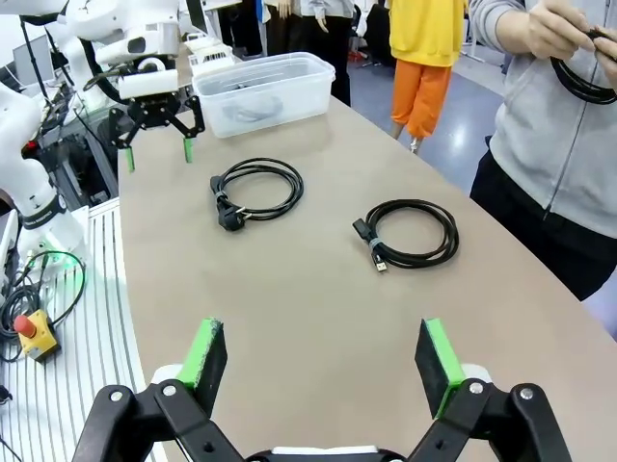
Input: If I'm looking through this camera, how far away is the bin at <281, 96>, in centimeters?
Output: Estimated at 74.2 cm.
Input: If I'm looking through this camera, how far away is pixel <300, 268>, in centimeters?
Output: Estimated at 50.2 cm.
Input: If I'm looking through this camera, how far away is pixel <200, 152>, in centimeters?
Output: Estimated at 74.7 cm.
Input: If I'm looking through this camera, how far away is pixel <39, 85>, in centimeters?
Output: Estimated at 165.5 cm.
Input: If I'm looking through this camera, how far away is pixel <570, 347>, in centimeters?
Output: Estimated at 37.1 cm.
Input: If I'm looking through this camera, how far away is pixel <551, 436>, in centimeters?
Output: Estimated at 6.4 cm.
